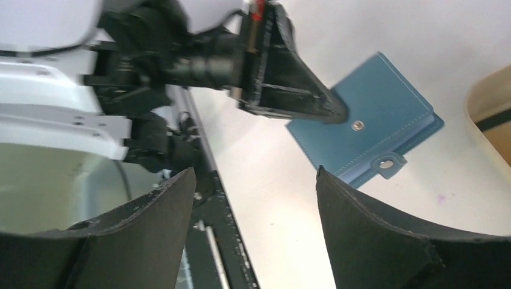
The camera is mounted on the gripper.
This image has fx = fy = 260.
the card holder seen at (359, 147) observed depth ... 218 millimetres
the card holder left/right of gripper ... right
